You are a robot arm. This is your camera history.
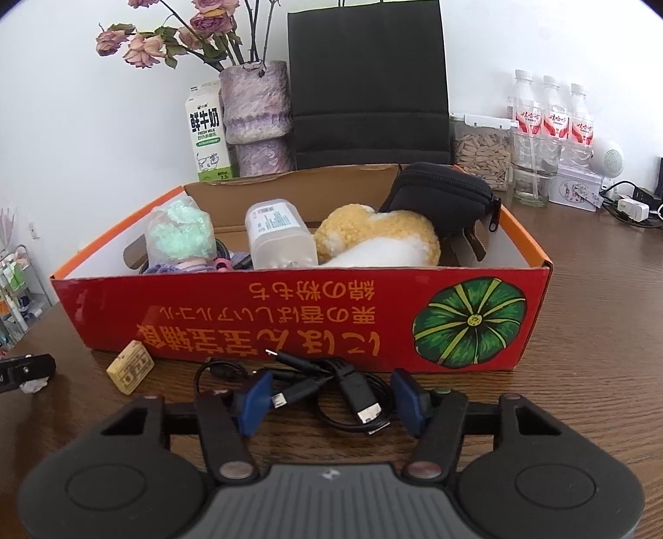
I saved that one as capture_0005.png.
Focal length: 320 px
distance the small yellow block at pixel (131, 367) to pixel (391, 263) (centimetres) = 18
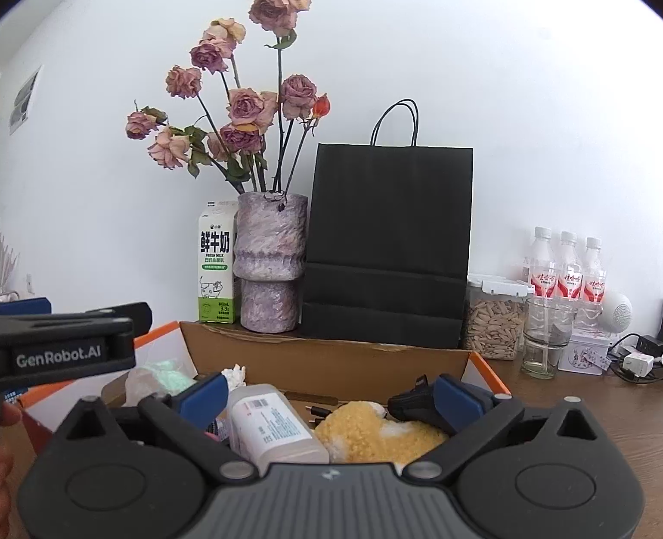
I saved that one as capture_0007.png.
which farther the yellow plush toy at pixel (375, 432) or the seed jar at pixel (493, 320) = seed jar
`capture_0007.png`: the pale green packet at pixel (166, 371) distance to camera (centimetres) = 19
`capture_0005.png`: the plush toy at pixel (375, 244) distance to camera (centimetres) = 20
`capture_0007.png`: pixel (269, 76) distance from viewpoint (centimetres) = 61
